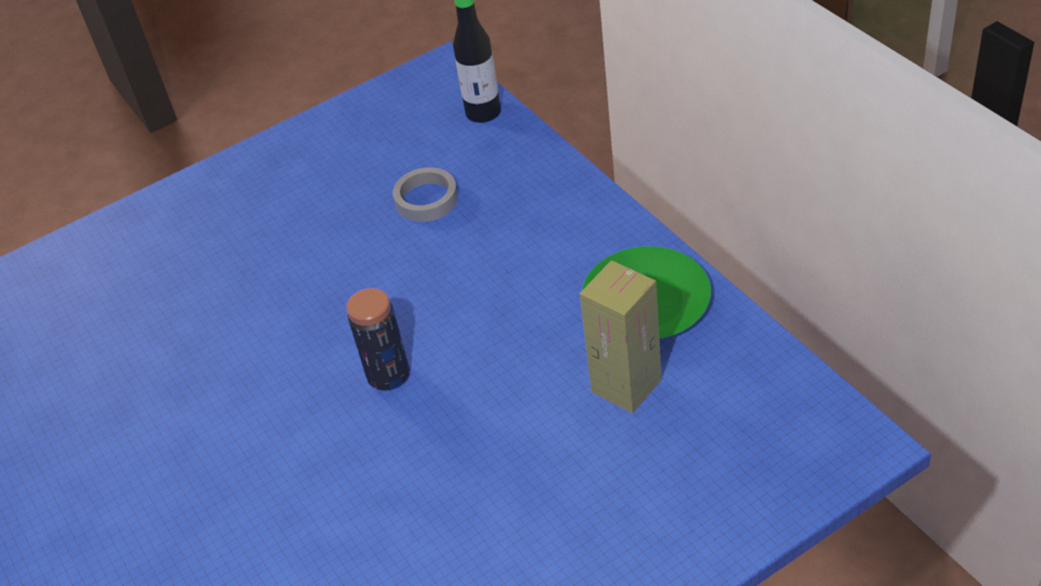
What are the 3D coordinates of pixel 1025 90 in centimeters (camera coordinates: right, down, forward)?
(123.5, -49.4, 320.4)

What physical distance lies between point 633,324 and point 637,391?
0.126 meters

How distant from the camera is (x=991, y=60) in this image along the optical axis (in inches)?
112.01

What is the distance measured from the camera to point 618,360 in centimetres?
164.0

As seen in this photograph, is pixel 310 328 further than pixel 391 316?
Yes

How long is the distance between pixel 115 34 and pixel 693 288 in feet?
6.592

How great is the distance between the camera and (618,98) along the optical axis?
2.611 meters

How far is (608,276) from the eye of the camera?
1611mm

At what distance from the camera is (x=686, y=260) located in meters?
1.853

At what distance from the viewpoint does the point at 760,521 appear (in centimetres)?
156.9

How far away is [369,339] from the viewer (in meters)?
1.695

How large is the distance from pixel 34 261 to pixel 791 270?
50.45 inches

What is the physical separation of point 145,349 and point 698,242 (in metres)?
1.168

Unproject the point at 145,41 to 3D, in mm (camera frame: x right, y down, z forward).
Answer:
(-951, -638, 3322)

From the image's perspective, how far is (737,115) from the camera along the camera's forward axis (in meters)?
2.259

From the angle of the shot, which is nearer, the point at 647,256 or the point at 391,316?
the point at 391,316

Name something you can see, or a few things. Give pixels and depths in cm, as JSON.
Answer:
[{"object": "box", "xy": [621, 335], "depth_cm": 159.8}, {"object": "jar", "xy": [377, 338], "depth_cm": 169.6}]

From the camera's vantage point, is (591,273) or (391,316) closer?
(391,316)
